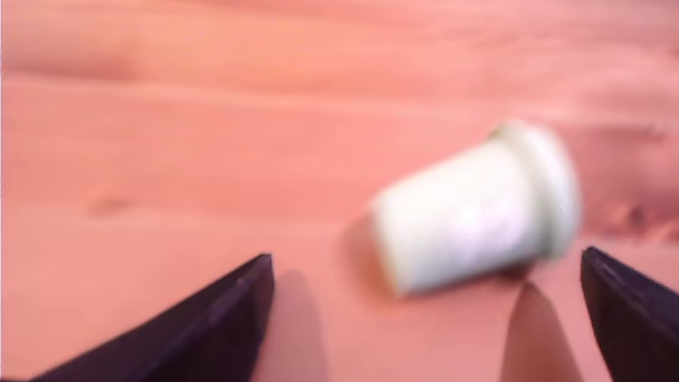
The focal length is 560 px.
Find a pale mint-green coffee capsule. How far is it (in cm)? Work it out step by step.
Location: (495, 207)
Opposite edges: (462, 154), (492, 271)
Size in pixels = √((492 − 462)² + (271 − 154)²) = 121 px
Real size ≈ 2.9 cm
Distance = focal length × real size / size in pixels = 560 × 2.9 / 121 = 13.4 cm
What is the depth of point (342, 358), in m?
0.13
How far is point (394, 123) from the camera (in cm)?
18.3
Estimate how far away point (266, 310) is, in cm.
12.8
